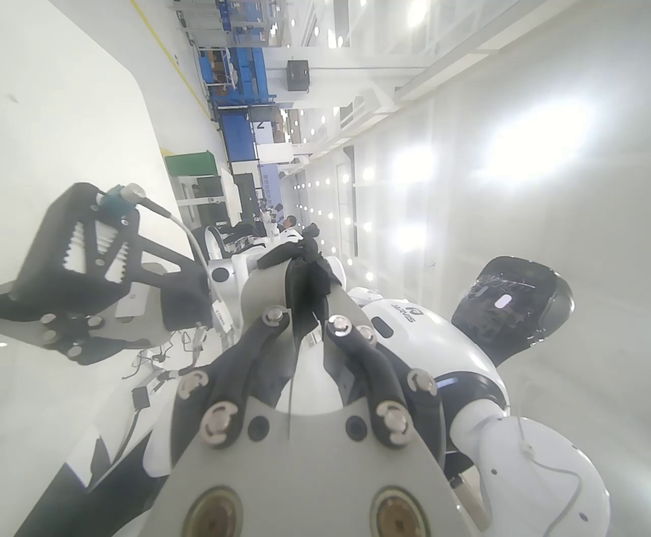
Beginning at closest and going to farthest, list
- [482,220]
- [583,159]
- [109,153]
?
[109,153]
[583,159]
[482,220]

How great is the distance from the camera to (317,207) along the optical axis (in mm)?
7480

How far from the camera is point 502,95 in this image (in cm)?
224.6

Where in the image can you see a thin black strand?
(290, 414)

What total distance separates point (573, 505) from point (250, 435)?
40.9 cm

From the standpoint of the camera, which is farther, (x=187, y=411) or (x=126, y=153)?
(x=126, y=153)

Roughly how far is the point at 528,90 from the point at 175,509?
3.264 metres

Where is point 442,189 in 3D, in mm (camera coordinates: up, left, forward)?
(1062, -1795, 3141)

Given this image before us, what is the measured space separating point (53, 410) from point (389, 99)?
14.205ft

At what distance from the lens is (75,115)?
13.19 inches

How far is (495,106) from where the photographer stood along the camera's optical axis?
7.607 ft

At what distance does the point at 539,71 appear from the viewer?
1.975 metres

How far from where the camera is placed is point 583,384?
7.775 feet

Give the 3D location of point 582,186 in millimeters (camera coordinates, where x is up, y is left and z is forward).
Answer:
(650, -2196, 1849)

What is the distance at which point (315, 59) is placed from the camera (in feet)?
12.301

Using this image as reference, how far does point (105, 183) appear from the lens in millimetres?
389

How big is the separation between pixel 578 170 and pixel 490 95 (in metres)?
1.185
